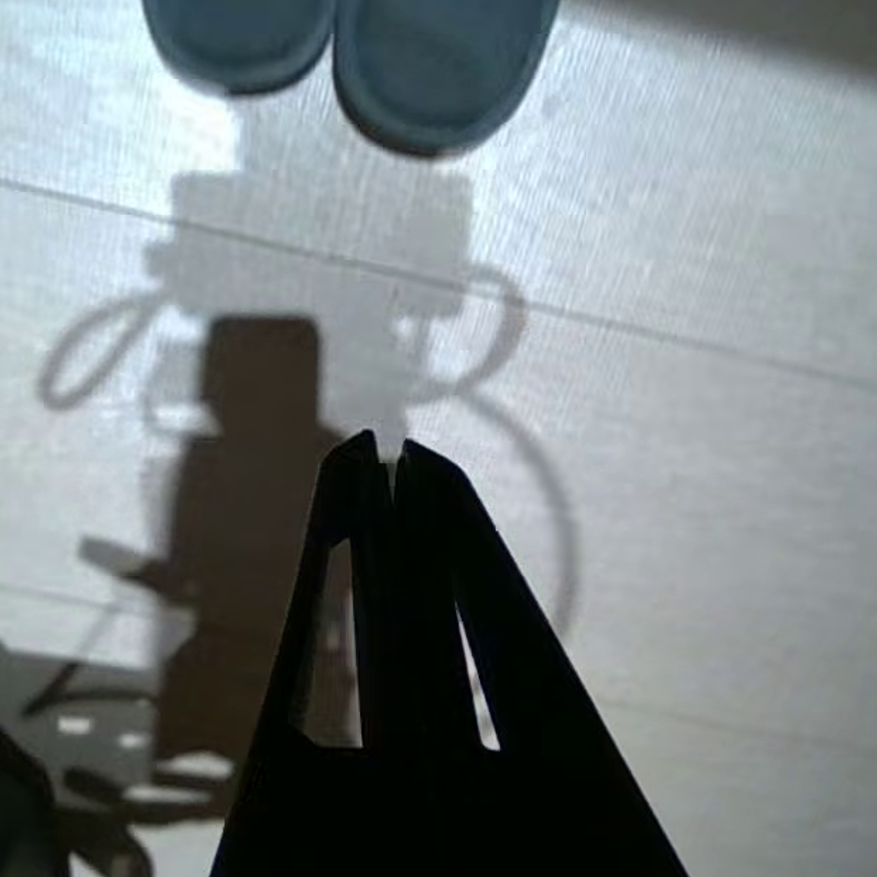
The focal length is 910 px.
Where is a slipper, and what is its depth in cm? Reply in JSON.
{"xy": [437, 47], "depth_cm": 34.7}
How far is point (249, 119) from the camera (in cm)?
37.8
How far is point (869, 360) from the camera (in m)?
0.421
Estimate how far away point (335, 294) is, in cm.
40.6
